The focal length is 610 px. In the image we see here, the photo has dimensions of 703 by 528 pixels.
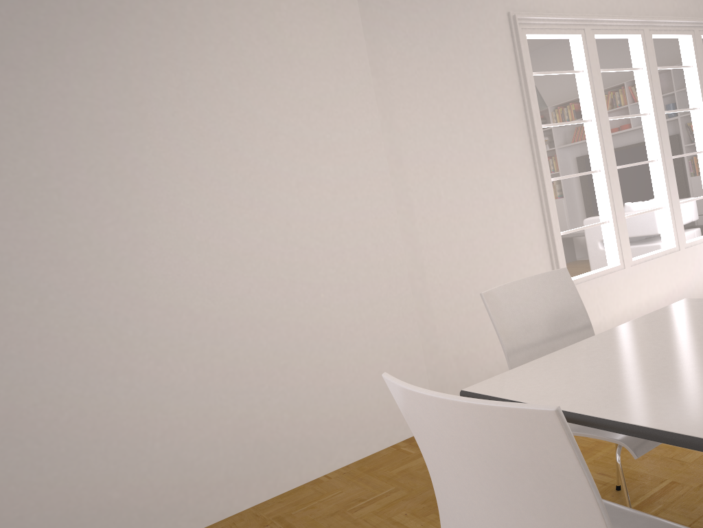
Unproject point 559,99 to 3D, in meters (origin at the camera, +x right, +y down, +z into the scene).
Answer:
(1.59, -1.16, 4.66)

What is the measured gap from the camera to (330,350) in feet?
10.6

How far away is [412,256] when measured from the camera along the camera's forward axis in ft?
12.4

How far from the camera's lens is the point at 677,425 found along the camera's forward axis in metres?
1.26

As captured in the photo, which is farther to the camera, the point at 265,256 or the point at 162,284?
the point at 265,256

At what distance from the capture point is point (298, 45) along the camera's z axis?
3245mm

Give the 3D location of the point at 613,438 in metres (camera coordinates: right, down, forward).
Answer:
(0.79, 0.56, 1.83)

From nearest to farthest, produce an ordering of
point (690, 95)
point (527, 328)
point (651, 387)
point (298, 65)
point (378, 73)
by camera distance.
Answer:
point (651, 387) → point (527, 328) → point (298, 65) → point (378, 73) → point (690, 95)

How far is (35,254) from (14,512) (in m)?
1.04

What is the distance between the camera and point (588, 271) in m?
4.72

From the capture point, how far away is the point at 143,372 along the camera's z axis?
273 cm

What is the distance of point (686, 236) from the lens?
545 centimetres

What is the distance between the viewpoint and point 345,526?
8.50 ft

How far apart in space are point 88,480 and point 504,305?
1883mm

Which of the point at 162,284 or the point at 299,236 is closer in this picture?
the point at 162,284

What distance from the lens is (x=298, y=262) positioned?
3.17m

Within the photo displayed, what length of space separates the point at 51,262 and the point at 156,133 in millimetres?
741

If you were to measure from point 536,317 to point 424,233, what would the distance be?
1.60 meters

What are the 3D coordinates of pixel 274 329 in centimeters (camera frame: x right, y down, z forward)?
(-39, 40, 307)

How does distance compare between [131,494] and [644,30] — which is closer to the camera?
[131,494]

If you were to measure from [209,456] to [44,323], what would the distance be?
958 mm

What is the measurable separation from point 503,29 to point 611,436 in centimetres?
328

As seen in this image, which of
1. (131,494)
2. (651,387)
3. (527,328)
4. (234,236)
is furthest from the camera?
(234,236)
